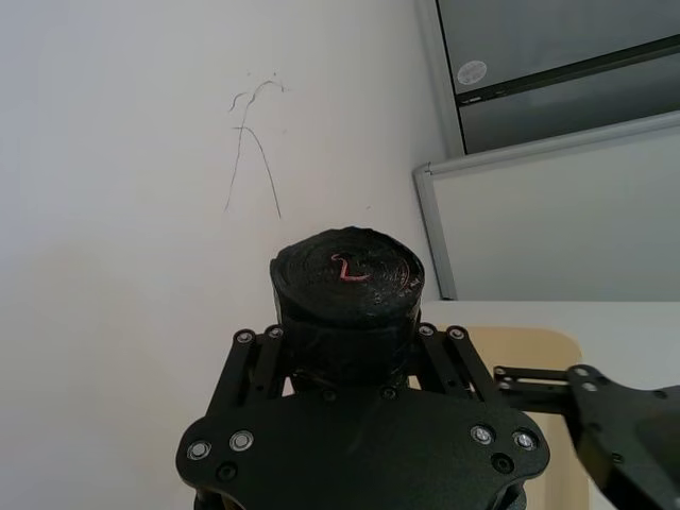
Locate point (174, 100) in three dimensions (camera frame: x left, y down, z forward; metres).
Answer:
(0.114, -0.109, 0.289)

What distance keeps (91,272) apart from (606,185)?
28.69 inches

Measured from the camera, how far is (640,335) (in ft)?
1.922

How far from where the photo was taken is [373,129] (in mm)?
609

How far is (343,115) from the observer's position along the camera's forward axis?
52.1cm

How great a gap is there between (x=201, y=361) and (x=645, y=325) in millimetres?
627

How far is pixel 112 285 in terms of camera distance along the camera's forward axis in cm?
25.0

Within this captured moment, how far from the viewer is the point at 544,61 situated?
90.3cm

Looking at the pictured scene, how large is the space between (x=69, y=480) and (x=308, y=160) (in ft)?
1.108

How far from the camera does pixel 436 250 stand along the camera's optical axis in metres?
0.814

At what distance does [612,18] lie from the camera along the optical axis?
830 millimetres

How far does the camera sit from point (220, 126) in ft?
1.083

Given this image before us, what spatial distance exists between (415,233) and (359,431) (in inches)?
26.88

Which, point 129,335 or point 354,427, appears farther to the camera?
point 129,335

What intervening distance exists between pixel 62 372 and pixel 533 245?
728 millimetres

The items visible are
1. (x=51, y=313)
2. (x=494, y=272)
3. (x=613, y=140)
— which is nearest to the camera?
(x=51, y=313)

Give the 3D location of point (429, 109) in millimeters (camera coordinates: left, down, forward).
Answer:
(-193, -312, 886)

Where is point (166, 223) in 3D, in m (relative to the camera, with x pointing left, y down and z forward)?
(0.119, -0.023, 0.287)

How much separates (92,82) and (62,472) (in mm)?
218

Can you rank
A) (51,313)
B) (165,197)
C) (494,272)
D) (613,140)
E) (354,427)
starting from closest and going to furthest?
(354,427), (51,313), (165,197), (613,140), (494,272)

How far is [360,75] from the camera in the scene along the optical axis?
565 mm

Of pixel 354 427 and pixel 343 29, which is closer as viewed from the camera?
pixel 354 427

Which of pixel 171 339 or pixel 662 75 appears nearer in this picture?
pixel 171 339
